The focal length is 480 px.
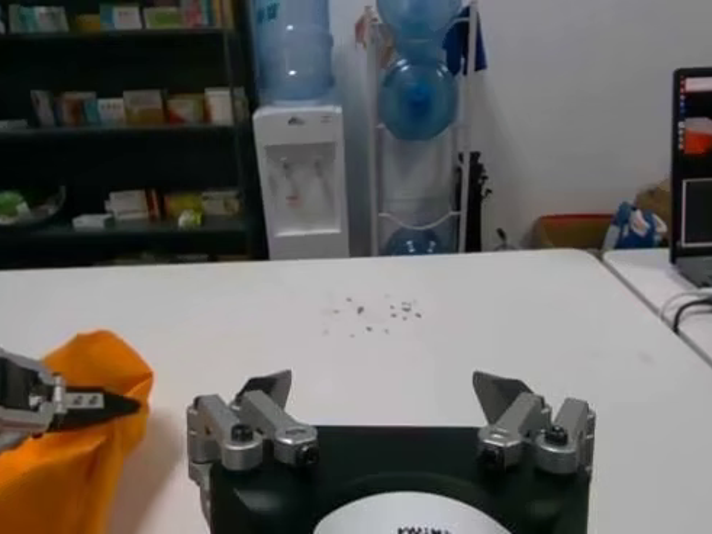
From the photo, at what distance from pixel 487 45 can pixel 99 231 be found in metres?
1.622

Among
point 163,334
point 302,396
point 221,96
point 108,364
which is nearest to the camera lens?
point 108,364

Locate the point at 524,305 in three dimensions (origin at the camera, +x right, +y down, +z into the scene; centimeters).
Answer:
(19.9, 4.6, 56.6)

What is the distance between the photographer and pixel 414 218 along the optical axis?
2049 millimetres

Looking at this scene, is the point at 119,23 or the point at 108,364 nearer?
the point at 108,364

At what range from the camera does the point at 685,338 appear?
1.612 ft

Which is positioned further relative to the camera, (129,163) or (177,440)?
(129,163)

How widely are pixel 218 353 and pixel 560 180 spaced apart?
73.01 inches

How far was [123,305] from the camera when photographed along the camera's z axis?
61.2 centimetres

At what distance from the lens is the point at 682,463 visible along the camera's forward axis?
35.0 cm

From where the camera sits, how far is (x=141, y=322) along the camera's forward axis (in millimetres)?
569

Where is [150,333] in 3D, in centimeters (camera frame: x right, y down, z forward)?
(-23.6, 7.5, 54.9)

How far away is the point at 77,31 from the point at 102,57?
0.215 m

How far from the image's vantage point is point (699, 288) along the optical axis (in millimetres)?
570

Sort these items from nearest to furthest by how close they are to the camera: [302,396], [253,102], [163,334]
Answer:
[302,396] → [163,334] → [253,102]

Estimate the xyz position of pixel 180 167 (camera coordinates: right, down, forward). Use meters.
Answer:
(-0.715, -0.404, 1.962)

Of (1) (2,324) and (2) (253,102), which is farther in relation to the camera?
(2) (253,102)

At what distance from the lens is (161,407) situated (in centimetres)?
43.5

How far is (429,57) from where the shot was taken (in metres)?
1.566

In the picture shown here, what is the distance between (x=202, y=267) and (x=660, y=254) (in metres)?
0.651

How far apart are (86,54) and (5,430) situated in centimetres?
199.7

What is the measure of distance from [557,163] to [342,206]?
3.113 ft

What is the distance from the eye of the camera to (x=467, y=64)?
149.9 centimetres
